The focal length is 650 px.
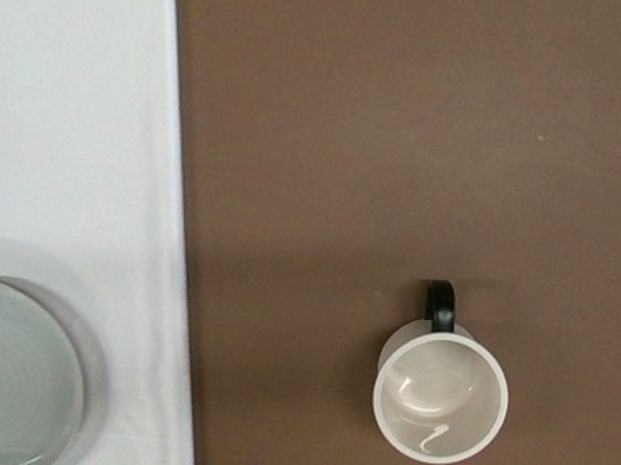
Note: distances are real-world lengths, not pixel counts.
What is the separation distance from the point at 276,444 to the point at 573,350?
261 millimetres

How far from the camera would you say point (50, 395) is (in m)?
0.556

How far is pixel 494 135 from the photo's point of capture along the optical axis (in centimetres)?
50.3

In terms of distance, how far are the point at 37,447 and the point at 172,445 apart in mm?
118

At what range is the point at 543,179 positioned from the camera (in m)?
0.501

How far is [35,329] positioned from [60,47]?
228 mm

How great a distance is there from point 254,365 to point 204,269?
90mm

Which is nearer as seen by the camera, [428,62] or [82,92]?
[428,62]

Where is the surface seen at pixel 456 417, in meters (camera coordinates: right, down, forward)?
(0.120, 0.152, 0.509)

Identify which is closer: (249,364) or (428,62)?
(428,62)

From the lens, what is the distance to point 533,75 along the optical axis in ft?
1.630

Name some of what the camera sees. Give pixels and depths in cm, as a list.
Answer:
- mug (443, 392): 52.0 cm

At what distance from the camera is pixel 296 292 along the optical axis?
1.737 ft

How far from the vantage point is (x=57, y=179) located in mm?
545

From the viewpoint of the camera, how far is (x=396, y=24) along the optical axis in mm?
507

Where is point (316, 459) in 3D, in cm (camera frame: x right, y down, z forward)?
(0.5, 19.4, 53.8)

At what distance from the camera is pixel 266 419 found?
1.772 ft
